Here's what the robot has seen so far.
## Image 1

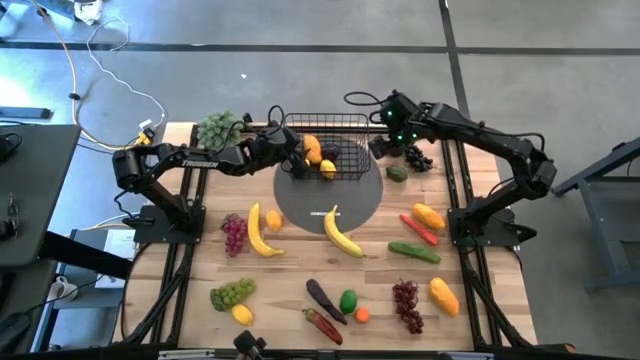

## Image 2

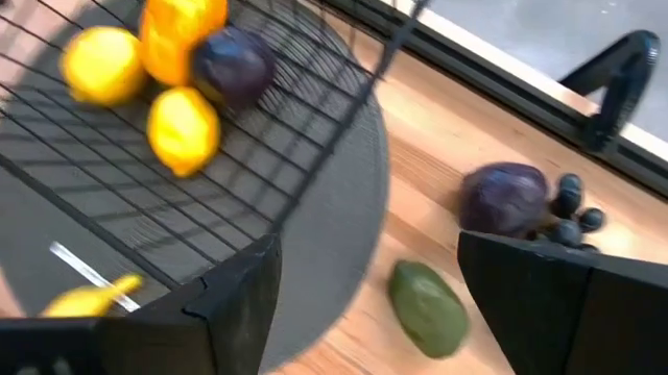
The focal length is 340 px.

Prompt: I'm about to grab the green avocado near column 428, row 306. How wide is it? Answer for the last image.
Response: ~4.6 centimeters.

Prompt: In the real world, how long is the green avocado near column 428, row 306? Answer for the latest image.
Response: ~7.0 centimeters.

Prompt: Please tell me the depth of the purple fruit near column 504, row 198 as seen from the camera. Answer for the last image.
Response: ~22.6 centimeters.

